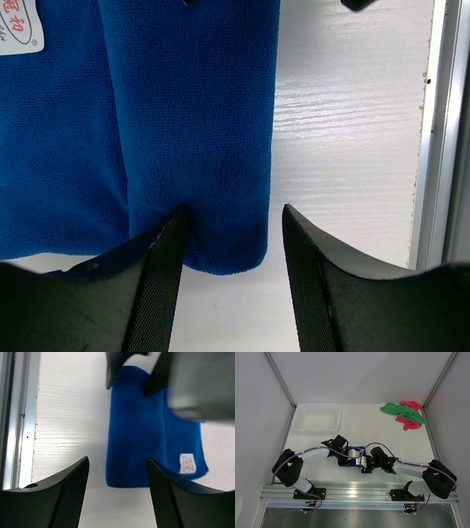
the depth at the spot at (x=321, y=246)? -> Approx. 9.5 cm.
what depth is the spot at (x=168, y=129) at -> Approx. 12.9 cm.
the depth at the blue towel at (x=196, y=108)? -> Approx. 12.6 cm.
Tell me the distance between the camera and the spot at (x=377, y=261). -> Approx. 8.2 cm.
